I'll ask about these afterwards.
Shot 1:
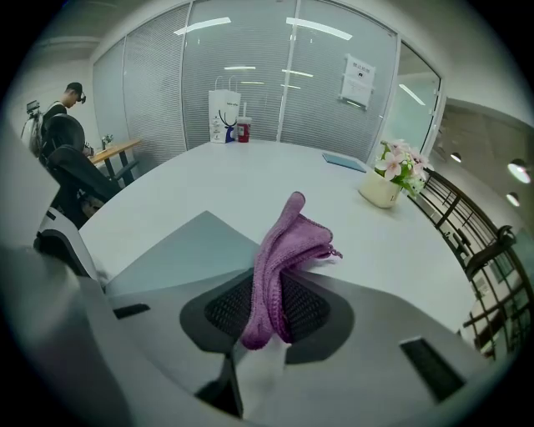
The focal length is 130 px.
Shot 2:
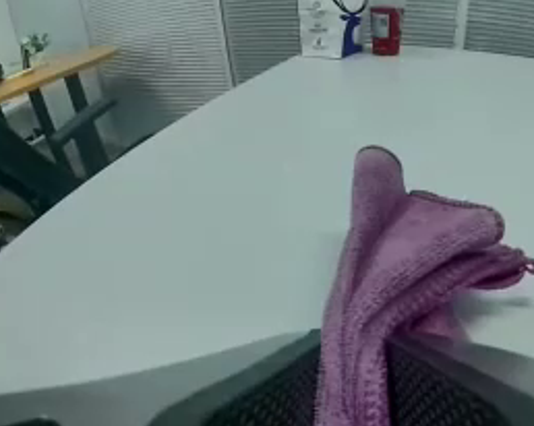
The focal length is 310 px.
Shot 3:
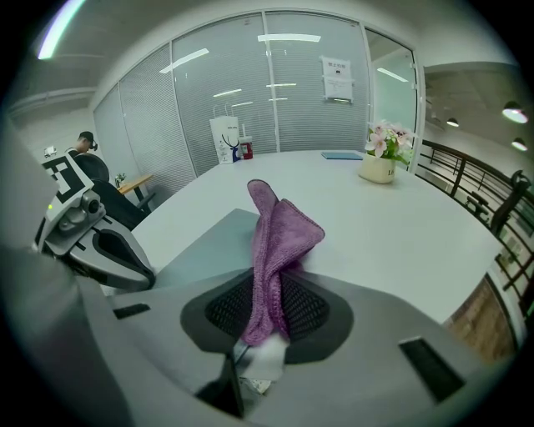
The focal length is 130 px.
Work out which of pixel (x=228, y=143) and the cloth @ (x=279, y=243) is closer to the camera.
the cloth @ (x=279, y=243)

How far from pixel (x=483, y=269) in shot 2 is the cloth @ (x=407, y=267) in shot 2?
around 3.4 cm

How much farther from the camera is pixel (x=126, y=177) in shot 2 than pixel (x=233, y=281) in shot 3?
23.4 cm

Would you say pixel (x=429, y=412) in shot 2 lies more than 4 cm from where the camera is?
yes

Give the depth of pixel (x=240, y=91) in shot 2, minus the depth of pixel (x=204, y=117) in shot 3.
-71.5 cm

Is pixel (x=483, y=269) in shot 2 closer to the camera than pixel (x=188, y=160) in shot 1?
yes

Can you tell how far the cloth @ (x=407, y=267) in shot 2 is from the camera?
around 9.7 cm

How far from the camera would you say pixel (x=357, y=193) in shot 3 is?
around 27.0 cm

